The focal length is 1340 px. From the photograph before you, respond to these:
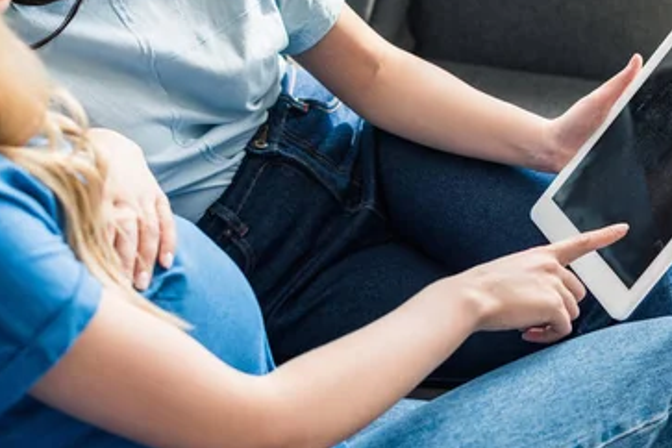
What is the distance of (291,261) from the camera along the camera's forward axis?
131 centimetres

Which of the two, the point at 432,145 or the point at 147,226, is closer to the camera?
the point at 147,226

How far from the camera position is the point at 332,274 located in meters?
1.31

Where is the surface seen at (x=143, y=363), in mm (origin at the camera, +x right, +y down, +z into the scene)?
(-121, 88, 837)

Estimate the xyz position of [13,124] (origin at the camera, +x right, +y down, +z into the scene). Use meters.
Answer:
(-0.20, -0.06, 0.84)

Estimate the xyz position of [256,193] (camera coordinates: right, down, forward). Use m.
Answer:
(-0.08, -0.03, 1.31)

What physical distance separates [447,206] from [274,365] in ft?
0.80

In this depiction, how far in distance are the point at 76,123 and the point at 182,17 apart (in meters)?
0.27

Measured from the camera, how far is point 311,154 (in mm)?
1344

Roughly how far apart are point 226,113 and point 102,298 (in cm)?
49

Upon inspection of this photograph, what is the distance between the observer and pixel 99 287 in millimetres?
831

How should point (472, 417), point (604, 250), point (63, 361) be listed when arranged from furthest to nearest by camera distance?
1. point (604, 250)
2. point (472, 417)
3. point (63, 361)

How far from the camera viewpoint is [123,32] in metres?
1.22

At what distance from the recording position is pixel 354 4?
68.9 inches

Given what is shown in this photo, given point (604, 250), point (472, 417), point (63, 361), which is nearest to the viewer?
point (63, 361)

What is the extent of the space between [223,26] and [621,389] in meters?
0.52

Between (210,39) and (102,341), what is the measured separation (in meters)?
0.50

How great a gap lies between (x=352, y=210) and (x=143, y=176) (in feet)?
0.94

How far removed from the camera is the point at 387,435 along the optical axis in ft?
3.39

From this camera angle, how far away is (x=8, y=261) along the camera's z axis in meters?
0.78

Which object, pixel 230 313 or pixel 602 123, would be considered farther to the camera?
pixel 602 123

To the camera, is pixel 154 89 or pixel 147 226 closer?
pixel 147 226

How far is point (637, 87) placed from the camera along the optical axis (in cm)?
124
